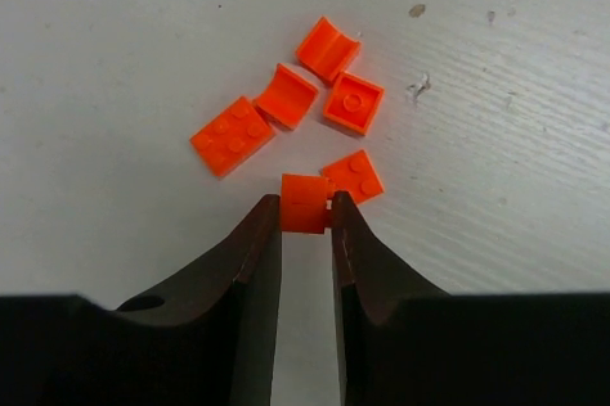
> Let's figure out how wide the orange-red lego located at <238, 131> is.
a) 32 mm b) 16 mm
b
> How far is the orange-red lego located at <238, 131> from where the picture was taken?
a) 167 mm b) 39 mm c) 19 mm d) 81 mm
a
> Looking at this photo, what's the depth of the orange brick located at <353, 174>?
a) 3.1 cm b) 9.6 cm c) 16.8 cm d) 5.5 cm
c
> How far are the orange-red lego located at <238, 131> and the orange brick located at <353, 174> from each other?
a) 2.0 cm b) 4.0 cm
b
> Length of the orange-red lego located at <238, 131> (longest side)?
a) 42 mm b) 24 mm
b
